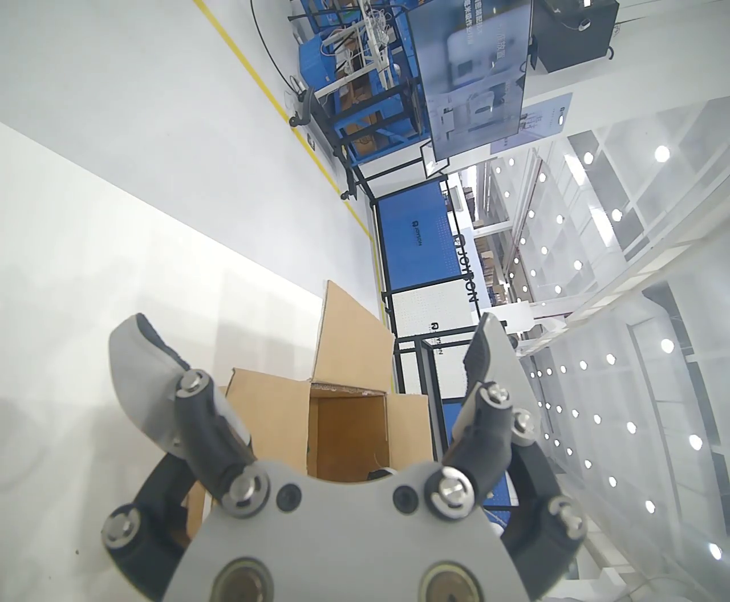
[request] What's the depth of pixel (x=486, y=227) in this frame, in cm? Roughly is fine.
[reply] 517cm
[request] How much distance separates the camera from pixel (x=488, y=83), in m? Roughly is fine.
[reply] 2.02m
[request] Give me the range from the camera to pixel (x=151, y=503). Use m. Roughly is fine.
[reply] 0.07m
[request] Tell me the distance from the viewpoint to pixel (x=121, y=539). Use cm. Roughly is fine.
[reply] 6cm
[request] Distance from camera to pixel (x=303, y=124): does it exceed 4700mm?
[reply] nope
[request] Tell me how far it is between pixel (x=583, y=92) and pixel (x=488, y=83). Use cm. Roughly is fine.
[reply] 134cm
